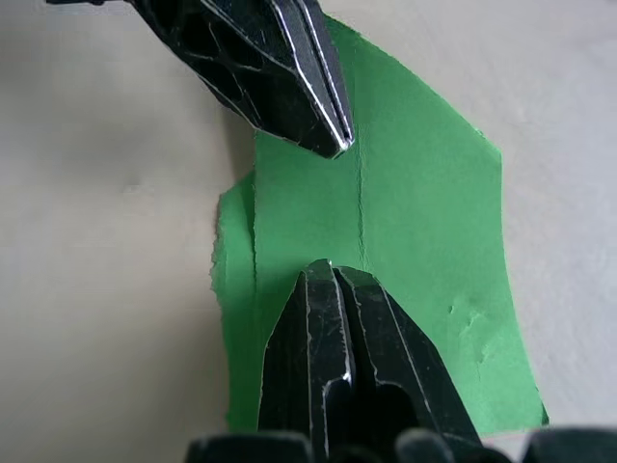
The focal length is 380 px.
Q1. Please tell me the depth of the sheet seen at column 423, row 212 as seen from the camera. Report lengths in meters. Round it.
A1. 0.12

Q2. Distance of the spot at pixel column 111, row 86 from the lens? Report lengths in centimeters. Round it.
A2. 14

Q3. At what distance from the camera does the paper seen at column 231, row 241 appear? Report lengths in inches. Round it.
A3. 4

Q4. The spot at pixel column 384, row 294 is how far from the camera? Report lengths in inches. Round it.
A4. 3

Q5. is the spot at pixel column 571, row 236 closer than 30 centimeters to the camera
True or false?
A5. true

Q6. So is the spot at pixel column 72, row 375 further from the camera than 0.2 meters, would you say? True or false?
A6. false

